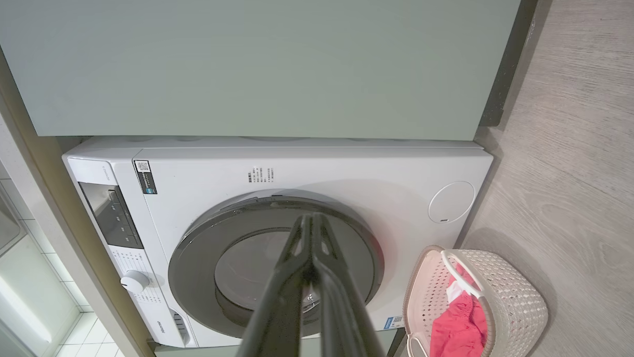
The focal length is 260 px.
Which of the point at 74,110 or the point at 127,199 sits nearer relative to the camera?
the point at 74,110

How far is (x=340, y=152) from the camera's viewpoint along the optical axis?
1.637 ft

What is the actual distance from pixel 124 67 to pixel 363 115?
393mm

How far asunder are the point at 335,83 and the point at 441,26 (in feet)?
0.636

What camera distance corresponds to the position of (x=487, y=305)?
400 millimetres

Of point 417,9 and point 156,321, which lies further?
point 156,321

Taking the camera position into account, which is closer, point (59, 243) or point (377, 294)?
point (59, 243)

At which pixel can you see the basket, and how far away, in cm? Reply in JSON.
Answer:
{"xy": [518, 301], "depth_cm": 42.4}

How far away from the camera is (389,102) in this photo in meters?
0.476

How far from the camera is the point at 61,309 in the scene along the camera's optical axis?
1187 mm

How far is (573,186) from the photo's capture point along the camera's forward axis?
1.375 feet

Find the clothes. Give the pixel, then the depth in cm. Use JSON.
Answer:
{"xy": [458, 327], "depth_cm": 53.6}

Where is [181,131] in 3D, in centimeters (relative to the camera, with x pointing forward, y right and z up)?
(44.0, -23.5, 8.1)

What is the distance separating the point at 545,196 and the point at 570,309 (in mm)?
201

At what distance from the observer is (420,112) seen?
0.493 meters

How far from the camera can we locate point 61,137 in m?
0.451

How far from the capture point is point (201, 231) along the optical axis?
1.566 feet

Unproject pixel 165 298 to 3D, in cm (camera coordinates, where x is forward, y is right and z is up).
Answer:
(61.7, -39.4, -31.2)

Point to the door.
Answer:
[270,263]

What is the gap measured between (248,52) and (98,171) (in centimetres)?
34.4
